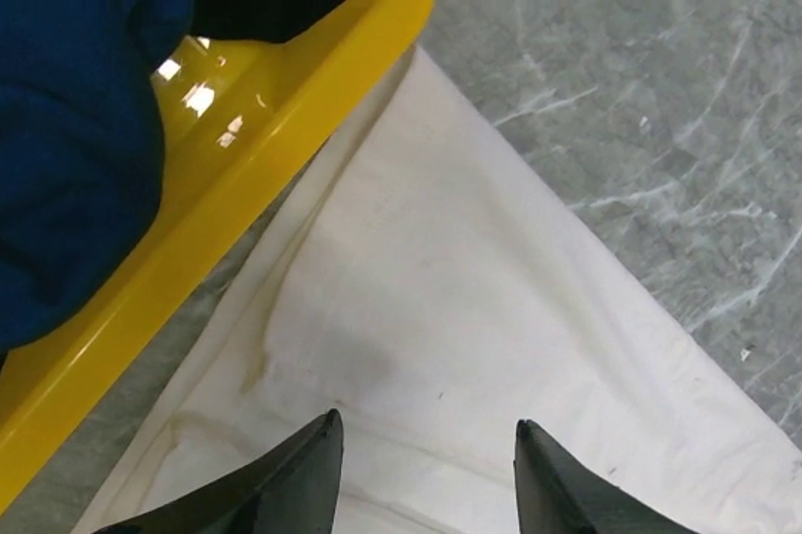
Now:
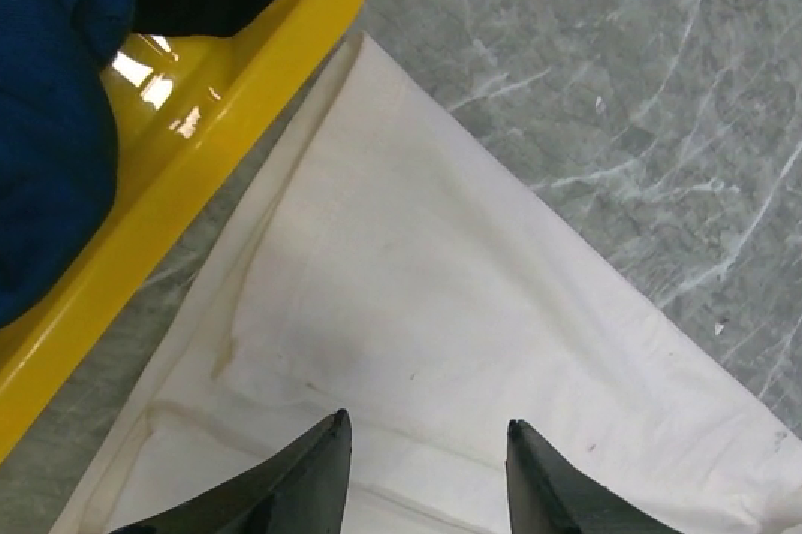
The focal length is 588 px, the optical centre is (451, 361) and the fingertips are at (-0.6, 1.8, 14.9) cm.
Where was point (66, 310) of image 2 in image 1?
[106, 325]
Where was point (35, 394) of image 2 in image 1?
[71, 406]
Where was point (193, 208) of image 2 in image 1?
[242, 225]
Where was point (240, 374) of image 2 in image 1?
[270, 389]
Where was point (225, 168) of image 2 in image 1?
[277, 184]
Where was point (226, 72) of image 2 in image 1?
[276, 80]
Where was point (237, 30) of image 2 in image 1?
[292, 36]
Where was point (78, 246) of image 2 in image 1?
[119, 257]
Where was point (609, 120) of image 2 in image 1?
[653, 141]
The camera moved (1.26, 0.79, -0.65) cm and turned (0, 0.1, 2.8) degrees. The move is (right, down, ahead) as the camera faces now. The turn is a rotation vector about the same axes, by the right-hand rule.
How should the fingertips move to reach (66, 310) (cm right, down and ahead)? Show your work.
In image 1: (106, 325)
Lens distortion: small
With the camera's turn undone = (106, 325) rotated by (0, -0.1, -2.8) degrees = (103, 342)
Shift in x = 103 - 66 = 37 px
Pixels from centre = 103 - 451 = -348 px
Depth = (focal length · move right - pixels from centre · move ahead) / shift = (588 · 1.26 - (-348) · (-0.65)) / 37 = (740.88 - 226.2) / 37 = 514.68 / 37 = 13.9 cm
Right of the camera = (x - centre x) · depth / focal length = (66 - 451) · 13.9 / 588 = -9.1 cm
Down from the camera = (y - centre y) · depth / focal length = (310 - 361) · 13.9 / 588 = -1.2 cm
From the fingertips = (right, down, depth) - fingertips = (-9.1, -1.2, 13.9) - (-0.6, 1.8, 14.9) = (-8.5, -3.0, -1.0) cm
Between the fingers? no
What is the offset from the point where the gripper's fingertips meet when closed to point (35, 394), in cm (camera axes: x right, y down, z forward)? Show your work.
In image 1: (71, 406)
Lens distortion: small
With the camera's turn undone = (71, 406) rotated by (0, -0.1, -2.8) degrees = (72, 425)
Shift in x = 72 - 35 = 37 px
Pixels from centre = 72 - 451 = -379 px
Depth = (focal length · move right - pixels from centre · move ahead) / shift = (588 · 1.26 - (-379) · (-0.65)) / 37 = (740.88 - 246.35) / 37 = 494.53 / 37 = 13.4 cm
Right of the camera = (x - centre x) · depth / focal length = (35 - 451) · 13.4 / 588 = -9.5 cm
Down from the camera = (y - centre y) · depth / focal length = (394 - 361) · 13.4 / 588 = 0.8 cm
From the fingertips = (right, down, depth) - fingertips = (-9.5, 0.8, 13.4) - (-0.6, 1.8, 14.9) = (-8.9, -1.0, -1.5) cm
Between the fingers? no
